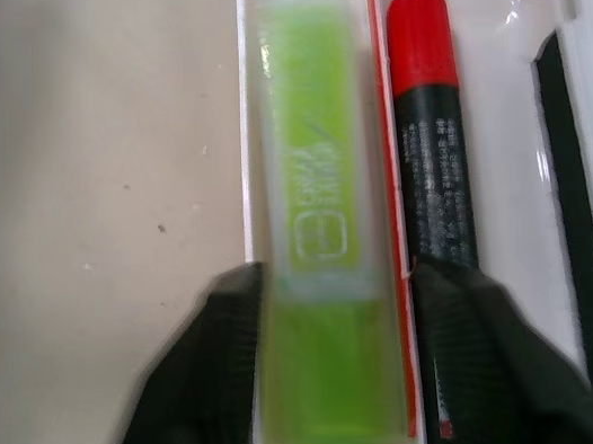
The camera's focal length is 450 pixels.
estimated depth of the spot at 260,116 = 11.6cm
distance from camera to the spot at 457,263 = 10.2cm
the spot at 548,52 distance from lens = 11.8cm
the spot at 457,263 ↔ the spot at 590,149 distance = 4.4cm
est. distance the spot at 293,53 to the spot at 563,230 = 8.5cm
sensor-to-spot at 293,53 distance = 11.7cm
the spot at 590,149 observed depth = 10.6cm
